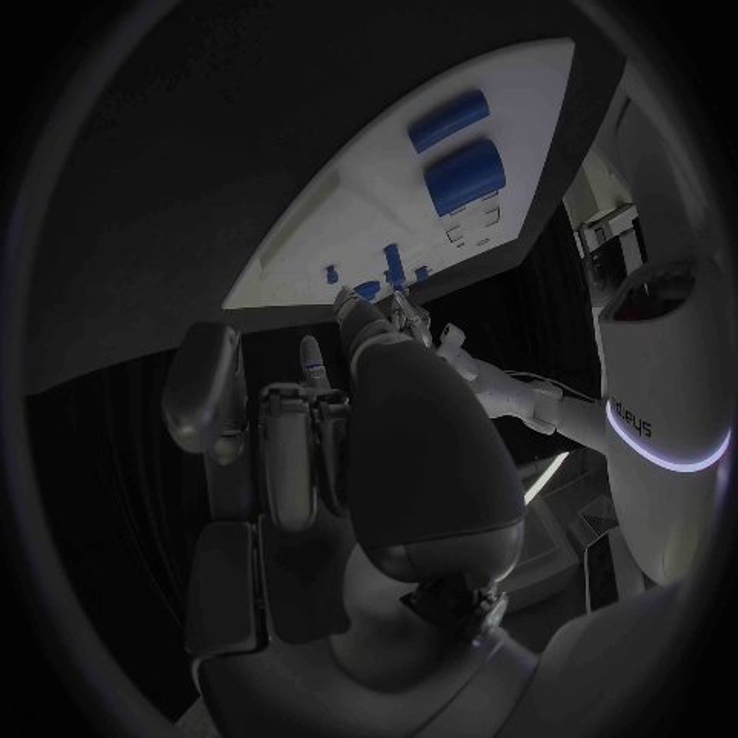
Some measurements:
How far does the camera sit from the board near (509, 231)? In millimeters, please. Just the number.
284
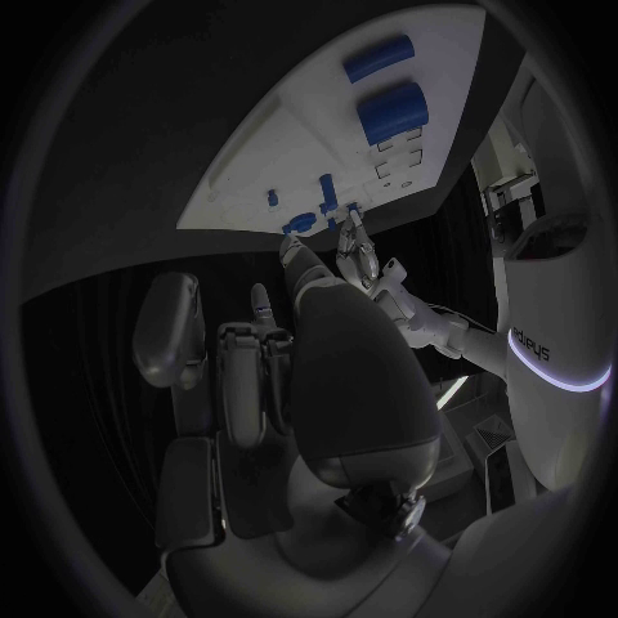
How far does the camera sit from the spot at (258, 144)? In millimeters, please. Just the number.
126
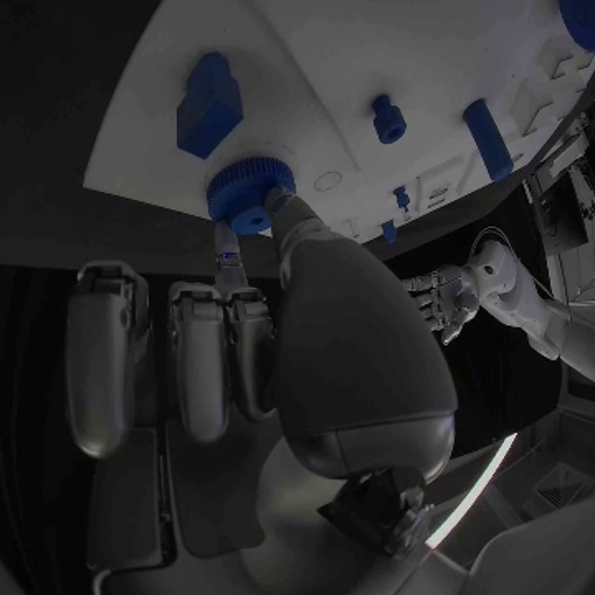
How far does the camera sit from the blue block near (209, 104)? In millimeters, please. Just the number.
52
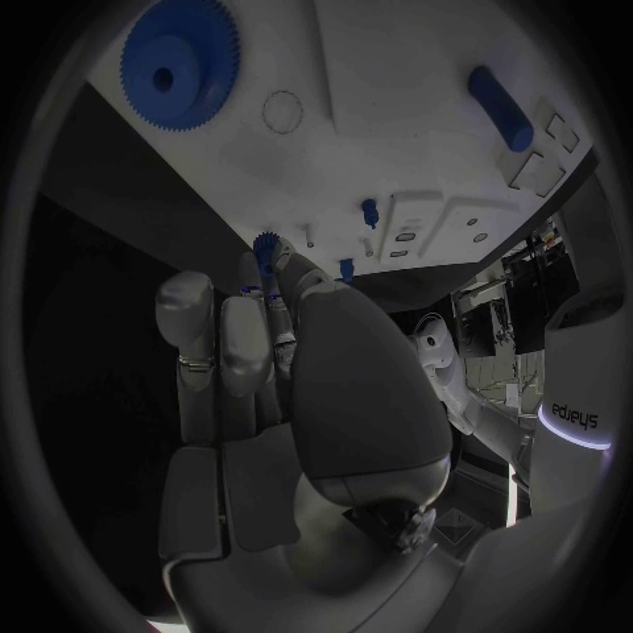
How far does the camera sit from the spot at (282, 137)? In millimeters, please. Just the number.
92
